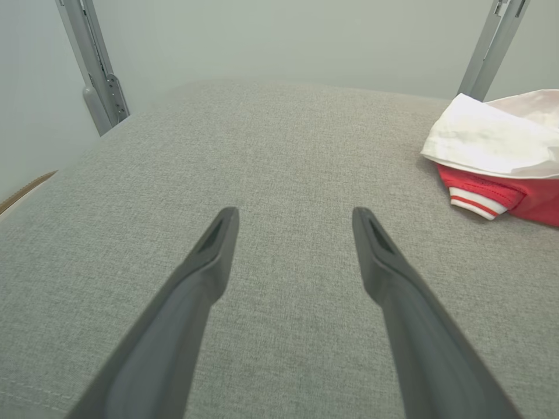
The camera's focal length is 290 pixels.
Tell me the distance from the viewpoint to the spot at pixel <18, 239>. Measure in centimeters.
22.1 centimeters

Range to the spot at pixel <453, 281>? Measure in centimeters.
19.4 centimeters

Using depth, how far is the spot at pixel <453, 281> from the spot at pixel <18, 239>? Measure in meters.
0.329 meters

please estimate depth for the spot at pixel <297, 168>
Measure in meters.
0.272 meters

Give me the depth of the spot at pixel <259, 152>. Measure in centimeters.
29.1 centimeters

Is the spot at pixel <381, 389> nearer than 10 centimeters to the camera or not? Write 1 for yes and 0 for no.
0

